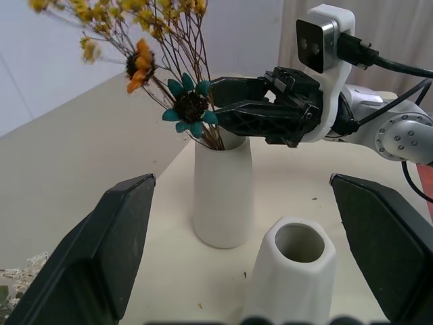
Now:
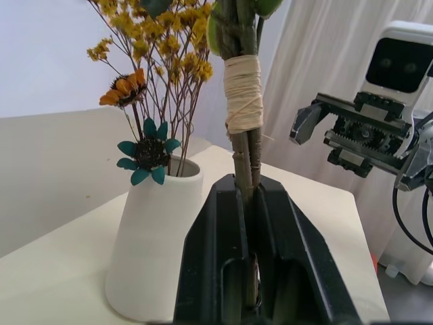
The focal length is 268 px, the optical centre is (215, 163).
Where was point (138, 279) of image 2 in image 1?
[220, 223]
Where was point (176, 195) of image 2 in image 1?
[234, 161]
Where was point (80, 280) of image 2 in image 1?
[177, 227]
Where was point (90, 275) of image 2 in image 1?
[182, 223]
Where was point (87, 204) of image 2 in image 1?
[158, 166]
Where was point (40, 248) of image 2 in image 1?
hidden
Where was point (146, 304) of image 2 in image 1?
[230, 237]
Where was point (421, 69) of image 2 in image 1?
moved
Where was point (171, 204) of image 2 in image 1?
[232, 168]
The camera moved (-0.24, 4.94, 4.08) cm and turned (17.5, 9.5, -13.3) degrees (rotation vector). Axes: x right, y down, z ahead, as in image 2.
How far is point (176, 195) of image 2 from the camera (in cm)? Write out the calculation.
Match in image 1: (234, 161)
Lens distortion: small
With the camera's turn undone = (234, 161) rotated by (-17.5, -9.5, 13.3) degrees = (179, 244)
Shift in y = 244 − 195 = 49 px
Pixels from centre = 244 − 163 = 81 px
Depth = (focal length × move down − pixels from centre × move ahead) / shift = (268 × 4.94 − 81 × 4.08) / 49 = (1323.92 − 330.48) / 49 = 993.44 / 49 = 20.3 cm
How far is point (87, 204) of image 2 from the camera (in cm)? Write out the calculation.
Match in image 1: (158, 166)
Lens distortion: small
With the camera's turn undone = (158, 166) rotated by (-17.5, -9.5, 13.3) degrees = (97, 232)
Shift in y = 232 − 204 = 28 px
Pixels from centre = 232 − 163 = 69 px
Depth = (focal length × move down − pixels from centre × move ahead) / shift = (268 × 4.94 − 69 × 4.08) / 28 = (1323.92 − 281.52) / 28 = 1042.4 / 28 = 37.2 cm
